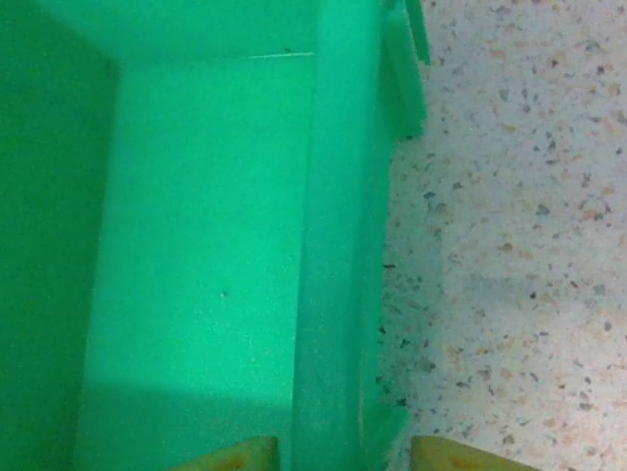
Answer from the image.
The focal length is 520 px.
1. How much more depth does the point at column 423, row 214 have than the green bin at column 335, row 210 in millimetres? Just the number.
75
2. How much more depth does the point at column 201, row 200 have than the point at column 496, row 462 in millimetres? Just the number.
98
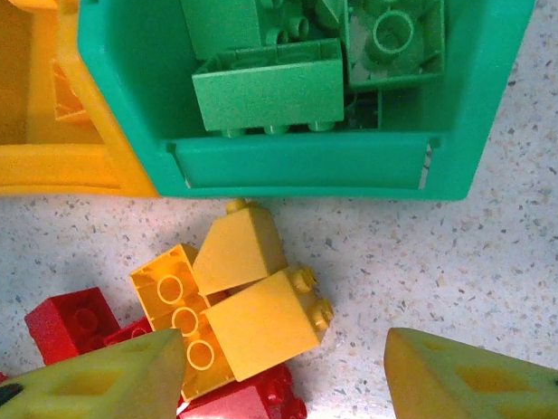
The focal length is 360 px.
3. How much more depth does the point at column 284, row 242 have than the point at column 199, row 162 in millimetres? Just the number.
35
